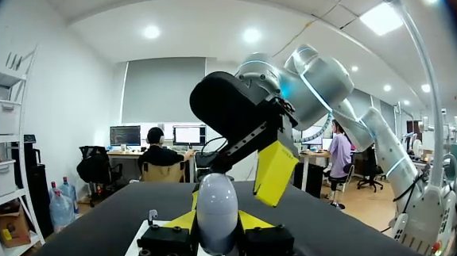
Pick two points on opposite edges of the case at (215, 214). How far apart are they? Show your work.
Real span ≈ 2.5 cm
Endpoints: (196, 214), (238, 214)
Apparent span = 238 − 196 = 42 px
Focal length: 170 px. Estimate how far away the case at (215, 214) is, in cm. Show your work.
Distance from the camera = focal length × real span / apparent span = 170 × 2.5 / 42 = 10.1 cm
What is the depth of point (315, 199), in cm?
45.0
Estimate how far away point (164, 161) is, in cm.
163.2
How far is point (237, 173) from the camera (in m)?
2.962
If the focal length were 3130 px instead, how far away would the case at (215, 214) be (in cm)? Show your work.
Distance from the camera = focal length × real span / apparent span = 3130 × 2.5 / 42 = 186.3 cm
